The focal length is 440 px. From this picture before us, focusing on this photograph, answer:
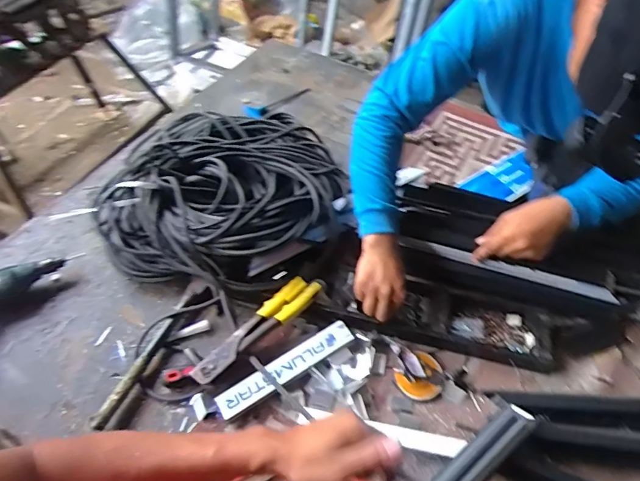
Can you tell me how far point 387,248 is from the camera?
2.360 ft

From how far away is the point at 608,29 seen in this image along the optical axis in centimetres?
48.9

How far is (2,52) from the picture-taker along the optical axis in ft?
4.35

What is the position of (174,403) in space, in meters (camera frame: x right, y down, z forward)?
(-0.228, 0.256, 0.685)

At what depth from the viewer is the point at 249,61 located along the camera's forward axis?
4.047 feet

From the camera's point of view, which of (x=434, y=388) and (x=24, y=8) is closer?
(x=434, y=388)

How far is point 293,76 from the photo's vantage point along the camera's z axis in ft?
4.09

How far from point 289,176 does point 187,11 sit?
5.338ft

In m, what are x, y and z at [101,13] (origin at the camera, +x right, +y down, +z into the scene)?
(-0.987, -1.026, 1.976)

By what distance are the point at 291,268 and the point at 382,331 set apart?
0.19 meters

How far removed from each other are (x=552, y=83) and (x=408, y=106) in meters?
0.25

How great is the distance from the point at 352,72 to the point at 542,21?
592 mm

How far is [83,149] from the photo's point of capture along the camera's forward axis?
73.15 inches

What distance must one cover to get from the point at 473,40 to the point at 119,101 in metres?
1.71

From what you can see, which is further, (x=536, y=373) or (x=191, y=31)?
(x=191, y=31)

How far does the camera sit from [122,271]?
80.5 centimetres

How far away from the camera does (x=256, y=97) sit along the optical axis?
1148 mm

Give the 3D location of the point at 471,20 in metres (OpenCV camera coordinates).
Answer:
(0.234, -0.339, 0.675)

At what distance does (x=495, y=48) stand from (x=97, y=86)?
1.86m

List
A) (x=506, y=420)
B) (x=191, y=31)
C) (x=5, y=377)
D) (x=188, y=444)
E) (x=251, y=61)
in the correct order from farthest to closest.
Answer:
(x=191, y=31), (x=251, y=61), (x=5, y=377), (x=506, y=420), (x=188, y=444)

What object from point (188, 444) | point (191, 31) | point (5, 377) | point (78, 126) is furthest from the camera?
point (191, 31)

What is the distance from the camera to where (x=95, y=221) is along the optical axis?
0.85m

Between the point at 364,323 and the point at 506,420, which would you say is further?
the point at 364,323
